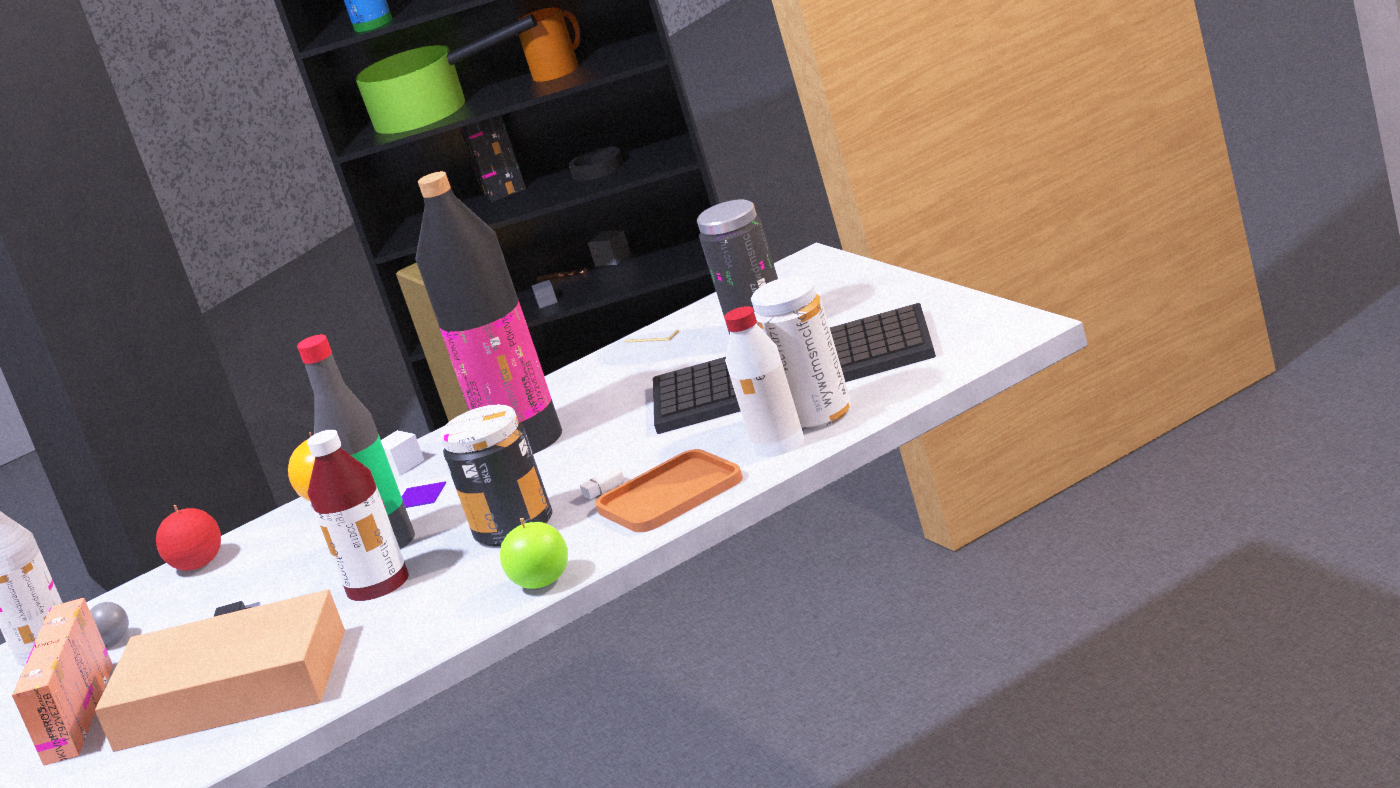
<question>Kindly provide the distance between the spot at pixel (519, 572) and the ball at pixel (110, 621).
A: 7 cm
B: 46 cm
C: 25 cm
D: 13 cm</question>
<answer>B</answer>
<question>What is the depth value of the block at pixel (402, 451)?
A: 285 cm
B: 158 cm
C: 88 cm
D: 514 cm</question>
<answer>A</answer>
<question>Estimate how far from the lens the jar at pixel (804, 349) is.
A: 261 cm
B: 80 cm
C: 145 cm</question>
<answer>A</answer>
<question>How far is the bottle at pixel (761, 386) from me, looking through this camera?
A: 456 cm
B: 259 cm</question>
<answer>B</answer>
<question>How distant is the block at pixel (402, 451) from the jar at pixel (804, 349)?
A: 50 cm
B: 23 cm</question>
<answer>A</answer>
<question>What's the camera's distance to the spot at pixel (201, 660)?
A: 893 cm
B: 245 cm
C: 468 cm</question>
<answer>B</answer>
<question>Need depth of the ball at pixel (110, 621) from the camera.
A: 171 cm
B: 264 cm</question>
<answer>B</answer>
